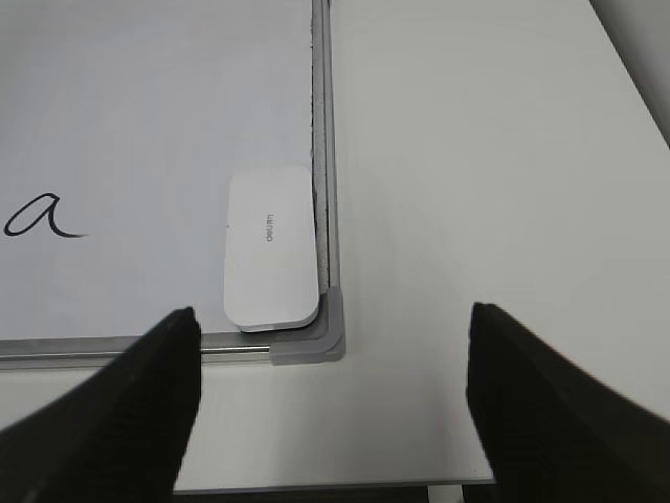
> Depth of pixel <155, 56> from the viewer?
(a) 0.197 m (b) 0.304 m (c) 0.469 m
(c)
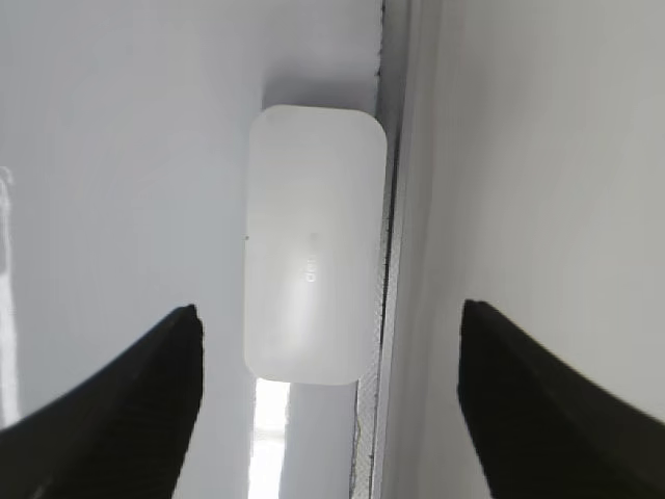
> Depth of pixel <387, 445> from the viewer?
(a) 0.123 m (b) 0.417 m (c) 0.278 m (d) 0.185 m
(c)
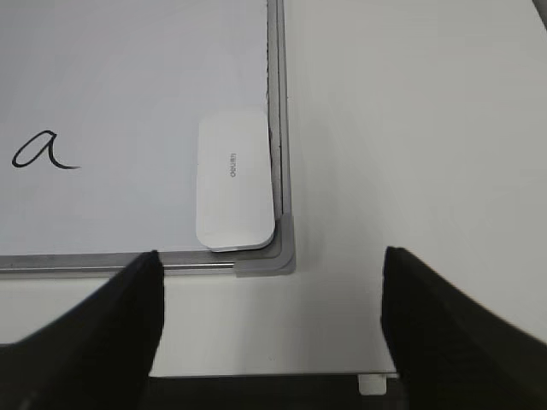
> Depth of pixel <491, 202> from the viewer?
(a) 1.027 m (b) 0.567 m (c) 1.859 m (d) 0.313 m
(d)
